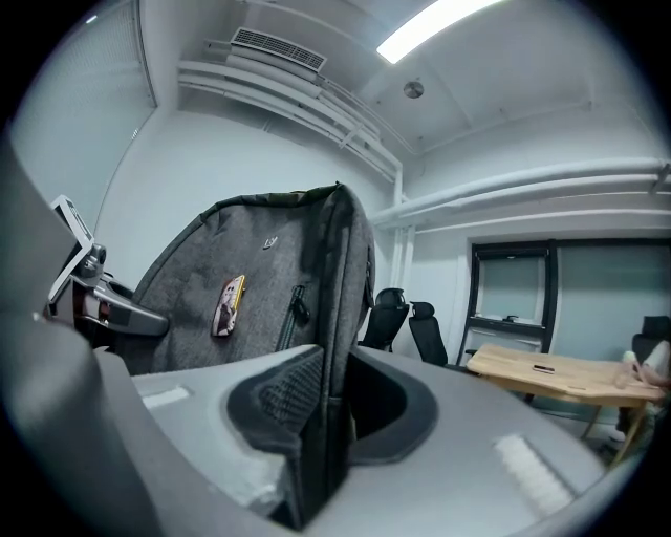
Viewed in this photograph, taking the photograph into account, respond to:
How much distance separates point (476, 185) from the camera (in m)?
0.961

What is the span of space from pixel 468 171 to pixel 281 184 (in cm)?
209.9

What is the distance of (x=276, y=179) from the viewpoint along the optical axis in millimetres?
1486

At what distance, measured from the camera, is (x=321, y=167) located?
5.797 ft

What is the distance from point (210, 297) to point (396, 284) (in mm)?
2043

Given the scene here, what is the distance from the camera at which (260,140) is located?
4.446 feet

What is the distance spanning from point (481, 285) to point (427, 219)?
1038 mm

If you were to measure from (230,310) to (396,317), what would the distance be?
4.569 feet

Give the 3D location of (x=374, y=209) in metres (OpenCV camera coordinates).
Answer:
(0.566, -0.874, 2.254)

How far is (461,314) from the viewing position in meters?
1.403

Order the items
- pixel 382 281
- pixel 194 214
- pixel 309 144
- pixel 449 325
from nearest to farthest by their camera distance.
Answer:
pixel 194 214 → pixel 449 325 → pixel 309 144 → pixel 382 281

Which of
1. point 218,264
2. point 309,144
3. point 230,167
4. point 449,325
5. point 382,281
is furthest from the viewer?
point 382,281

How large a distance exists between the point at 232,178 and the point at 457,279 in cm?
254.6

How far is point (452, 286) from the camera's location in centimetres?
153.0

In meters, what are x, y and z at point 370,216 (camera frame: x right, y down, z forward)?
(0.468, -0.711, 2.119)

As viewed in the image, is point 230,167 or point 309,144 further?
point 309,144

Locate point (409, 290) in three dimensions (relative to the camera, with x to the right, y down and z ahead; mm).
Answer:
(960, 296, 1983)

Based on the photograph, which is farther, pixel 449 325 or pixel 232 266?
pixel 449 325

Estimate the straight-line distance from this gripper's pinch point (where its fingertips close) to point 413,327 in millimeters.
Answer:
1357

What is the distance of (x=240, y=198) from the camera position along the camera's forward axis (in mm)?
221

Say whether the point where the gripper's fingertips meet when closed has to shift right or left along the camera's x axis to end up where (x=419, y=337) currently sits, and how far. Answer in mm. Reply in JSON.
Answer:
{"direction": "right", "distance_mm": 701}

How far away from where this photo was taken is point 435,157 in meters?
1.697

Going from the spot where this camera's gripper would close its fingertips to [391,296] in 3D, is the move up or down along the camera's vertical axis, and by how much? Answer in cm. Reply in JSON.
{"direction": "down", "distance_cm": 18.7}

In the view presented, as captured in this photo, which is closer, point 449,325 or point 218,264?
point 218,264

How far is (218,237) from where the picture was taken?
18.9cm

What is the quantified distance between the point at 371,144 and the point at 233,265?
2109 millimetres

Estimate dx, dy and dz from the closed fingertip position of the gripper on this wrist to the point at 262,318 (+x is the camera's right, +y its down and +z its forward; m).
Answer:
(-0.062, -0.006, 0.030)
